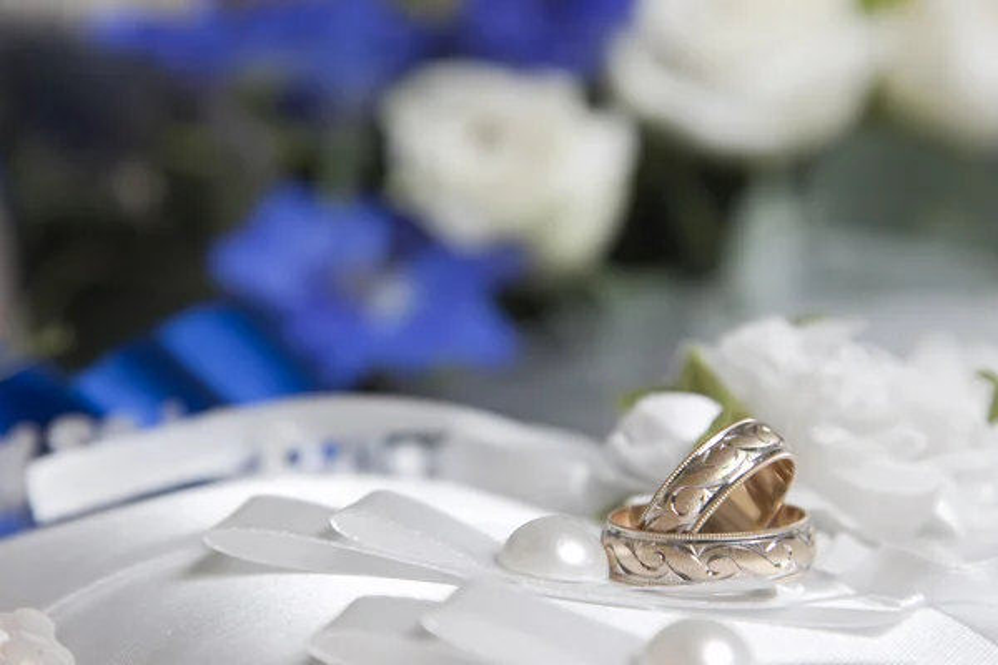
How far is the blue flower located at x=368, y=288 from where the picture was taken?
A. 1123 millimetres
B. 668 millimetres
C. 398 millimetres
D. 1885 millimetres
C
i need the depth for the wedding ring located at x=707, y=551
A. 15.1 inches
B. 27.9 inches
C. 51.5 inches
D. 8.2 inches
D
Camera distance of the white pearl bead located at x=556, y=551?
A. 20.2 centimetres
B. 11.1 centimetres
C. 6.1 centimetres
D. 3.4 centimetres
A
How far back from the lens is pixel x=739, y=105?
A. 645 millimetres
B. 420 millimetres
B
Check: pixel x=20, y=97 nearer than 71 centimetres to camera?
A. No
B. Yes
B
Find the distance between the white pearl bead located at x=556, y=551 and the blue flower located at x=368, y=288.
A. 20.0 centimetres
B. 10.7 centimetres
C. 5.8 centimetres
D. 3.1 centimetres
A
